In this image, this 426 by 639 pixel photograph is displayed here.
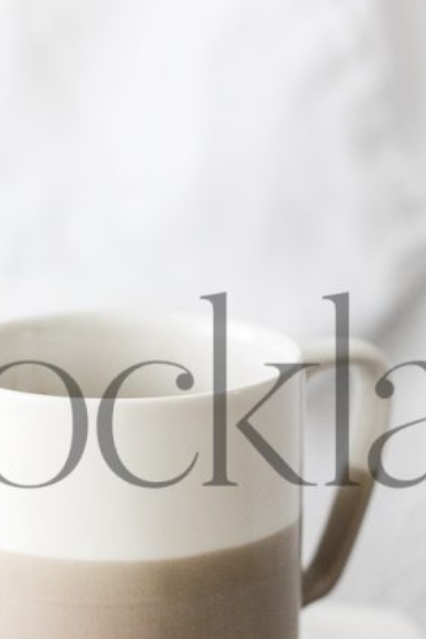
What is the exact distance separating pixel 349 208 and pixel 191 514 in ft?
1.00

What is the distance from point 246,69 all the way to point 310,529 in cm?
24

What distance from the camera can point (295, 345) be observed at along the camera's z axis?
1.37ft

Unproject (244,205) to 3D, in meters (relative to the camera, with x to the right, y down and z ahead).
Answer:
(0.02, -0.05, 0.67)

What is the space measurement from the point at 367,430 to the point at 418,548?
0.23 m

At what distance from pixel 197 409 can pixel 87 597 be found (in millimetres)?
60

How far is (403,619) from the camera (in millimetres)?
558

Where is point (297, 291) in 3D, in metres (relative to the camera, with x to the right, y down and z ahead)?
(0.04, -0.01, 0.67)

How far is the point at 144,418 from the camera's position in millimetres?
366

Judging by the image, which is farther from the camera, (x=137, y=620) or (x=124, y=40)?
(x=124, y=40)

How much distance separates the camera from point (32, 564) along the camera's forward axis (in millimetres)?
381

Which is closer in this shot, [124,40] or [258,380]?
[258,380]

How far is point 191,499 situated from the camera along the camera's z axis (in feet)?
1.24

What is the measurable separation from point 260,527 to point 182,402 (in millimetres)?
51

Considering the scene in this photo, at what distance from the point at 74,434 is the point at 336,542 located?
0.14 meters

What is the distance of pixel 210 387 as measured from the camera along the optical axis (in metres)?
0.46

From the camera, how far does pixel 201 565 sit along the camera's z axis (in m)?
0.38

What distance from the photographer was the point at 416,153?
652 millimetres

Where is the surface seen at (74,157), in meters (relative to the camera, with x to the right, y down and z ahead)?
(-0.07, -0.08, 0.72)

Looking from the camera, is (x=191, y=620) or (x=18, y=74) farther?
(x=18, y=74)

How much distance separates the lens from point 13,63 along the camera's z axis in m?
0.73
